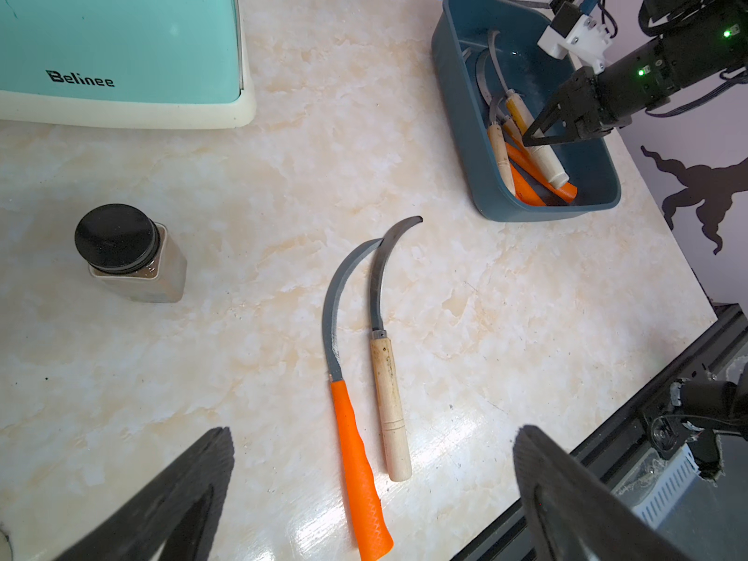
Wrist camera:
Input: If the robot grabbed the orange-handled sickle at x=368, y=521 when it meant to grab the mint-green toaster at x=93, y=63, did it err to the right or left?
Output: right
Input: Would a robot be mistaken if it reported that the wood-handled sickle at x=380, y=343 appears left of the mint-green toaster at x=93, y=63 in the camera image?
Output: yes
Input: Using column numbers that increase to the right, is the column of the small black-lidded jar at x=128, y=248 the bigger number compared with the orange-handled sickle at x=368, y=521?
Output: no
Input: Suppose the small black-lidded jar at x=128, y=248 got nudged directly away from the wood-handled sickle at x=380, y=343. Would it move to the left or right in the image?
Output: left
